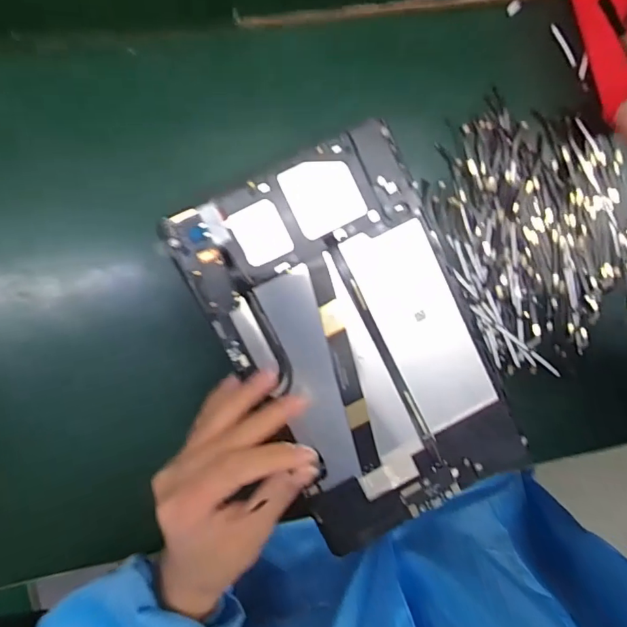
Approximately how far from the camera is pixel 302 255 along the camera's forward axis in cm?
29.5

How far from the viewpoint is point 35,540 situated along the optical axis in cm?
35.7

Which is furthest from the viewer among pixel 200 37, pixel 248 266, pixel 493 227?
pixel 493 227

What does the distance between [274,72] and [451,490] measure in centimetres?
31.1

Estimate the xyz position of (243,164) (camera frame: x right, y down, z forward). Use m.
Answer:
(-0.052, -0.111, 0.359)

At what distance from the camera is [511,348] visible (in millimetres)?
372

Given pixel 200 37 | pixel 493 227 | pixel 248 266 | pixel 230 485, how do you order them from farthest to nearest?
pixel 493 227, pixel 200 37, pixel 248 266, pixel 230 485

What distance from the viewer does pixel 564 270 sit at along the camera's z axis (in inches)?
14.76

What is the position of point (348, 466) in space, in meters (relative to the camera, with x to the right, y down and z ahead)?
(0.023, 0.098, 0.311)

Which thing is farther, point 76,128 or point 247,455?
point 76,128

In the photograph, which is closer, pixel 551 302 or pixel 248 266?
pixel 248 266

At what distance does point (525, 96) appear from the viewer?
36.4 cm

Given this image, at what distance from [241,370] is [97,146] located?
19.6 centimetres

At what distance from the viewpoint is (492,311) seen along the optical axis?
0.368 metres

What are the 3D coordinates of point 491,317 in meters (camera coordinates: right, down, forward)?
(0.136, 0.003, 0.369)

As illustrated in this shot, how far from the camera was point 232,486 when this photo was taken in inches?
9.58

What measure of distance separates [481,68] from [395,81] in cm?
7.0

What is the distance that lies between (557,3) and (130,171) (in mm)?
345

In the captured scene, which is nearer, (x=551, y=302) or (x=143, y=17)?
(x=143, y=17)

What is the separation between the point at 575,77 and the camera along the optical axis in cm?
37.0

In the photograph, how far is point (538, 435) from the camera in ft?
1.209

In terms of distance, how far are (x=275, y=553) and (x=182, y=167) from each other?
1.171ft

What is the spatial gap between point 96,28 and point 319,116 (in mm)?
156
